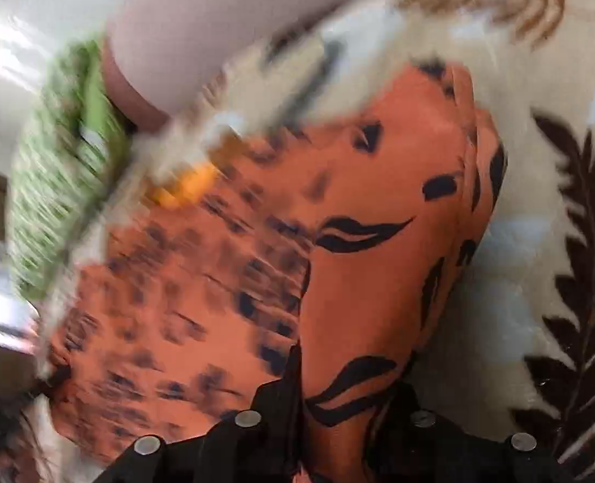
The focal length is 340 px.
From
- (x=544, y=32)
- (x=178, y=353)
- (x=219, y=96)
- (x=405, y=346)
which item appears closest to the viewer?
(x=405, y=346)

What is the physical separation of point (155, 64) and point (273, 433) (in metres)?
0.495

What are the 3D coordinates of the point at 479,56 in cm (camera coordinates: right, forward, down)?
(10.6, 15.7, -11.5)

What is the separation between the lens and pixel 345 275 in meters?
0.082

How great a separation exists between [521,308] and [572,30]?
0.563 feet

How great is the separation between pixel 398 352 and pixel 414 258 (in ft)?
0.075

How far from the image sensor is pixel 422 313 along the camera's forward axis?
0.249 feet

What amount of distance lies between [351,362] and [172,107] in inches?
19.65

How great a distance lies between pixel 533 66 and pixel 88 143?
1.890 ft

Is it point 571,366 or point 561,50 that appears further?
point 561,50

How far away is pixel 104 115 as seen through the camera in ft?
1.569

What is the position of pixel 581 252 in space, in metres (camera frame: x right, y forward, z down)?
(0.110, 0.096, 0.002)

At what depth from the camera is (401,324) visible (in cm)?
7.4

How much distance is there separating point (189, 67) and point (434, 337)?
0.447 m

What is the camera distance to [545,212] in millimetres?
112

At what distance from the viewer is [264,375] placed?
15.5 cm

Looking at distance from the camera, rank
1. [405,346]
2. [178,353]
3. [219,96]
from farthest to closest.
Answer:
[219,96] → [178,353] → [405,346]

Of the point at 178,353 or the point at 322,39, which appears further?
the point at 322,39

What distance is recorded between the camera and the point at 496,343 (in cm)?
10.9

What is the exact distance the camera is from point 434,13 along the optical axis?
7.59 inches

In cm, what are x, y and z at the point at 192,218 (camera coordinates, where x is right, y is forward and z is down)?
(-8.7, 26.6, -2.0)

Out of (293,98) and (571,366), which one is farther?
(293,98)

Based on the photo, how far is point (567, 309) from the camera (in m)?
0.094
